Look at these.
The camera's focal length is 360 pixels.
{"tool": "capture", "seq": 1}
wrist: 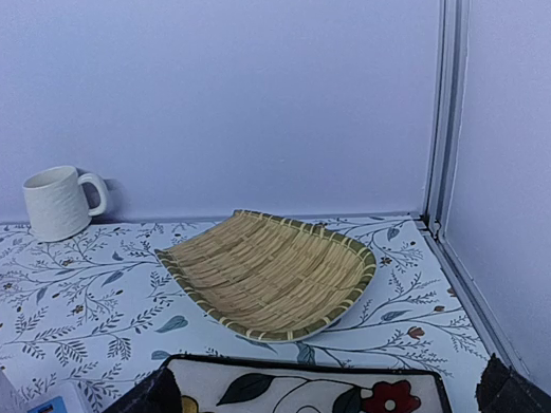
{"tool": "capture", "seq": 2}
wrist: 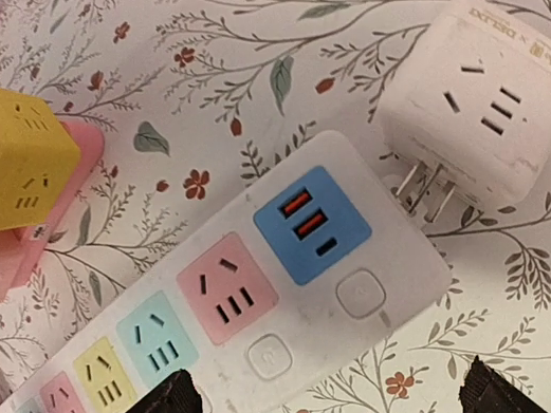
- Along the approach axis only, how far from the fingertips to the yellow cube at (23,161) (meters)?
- Close to 0.068m.
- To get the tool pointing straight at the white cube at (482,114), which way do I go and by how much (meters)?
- The move is 0.046m to the right and 0.070m up.
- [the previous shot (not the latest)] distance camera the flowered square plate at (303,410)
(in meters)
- Estimated at 0.218m.
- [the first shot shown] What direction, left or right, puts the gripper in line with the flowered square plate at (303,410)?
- The flowered square plate at (303,410)? left.
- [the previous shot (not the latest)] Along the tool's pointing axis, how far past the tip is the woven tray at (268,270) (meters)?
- Looks like 0.243m.
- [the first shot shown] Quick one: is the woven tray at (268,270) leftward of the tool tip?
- Yes.
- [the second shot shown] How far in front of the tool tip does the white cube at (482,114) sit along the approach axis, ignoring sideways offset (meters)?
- The white cube at (482,114): 0.039m.
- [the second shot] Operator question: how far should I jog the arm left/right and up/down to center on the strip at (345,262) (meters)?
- It needs 0.006m to the right and 0.016m up.
